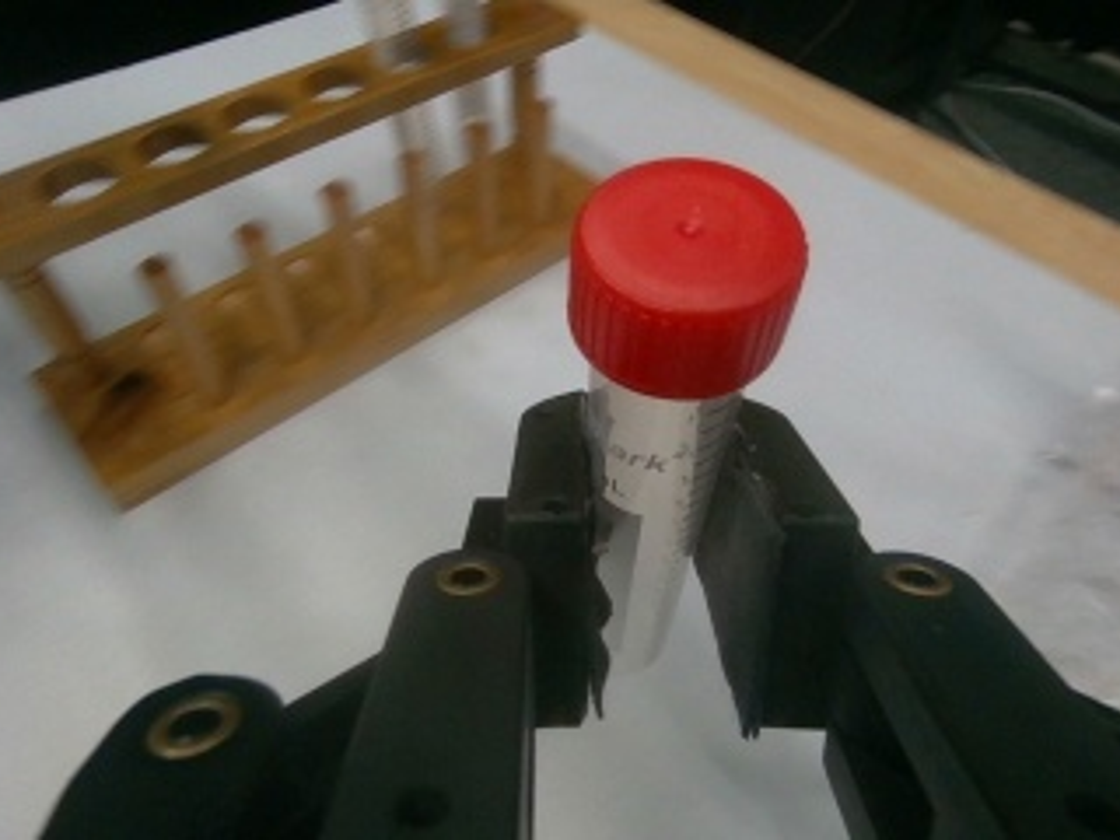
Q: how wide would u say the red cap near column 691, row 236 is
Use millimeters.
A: 16 mm
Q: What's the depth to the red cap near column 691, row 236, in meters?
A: 0.05 m
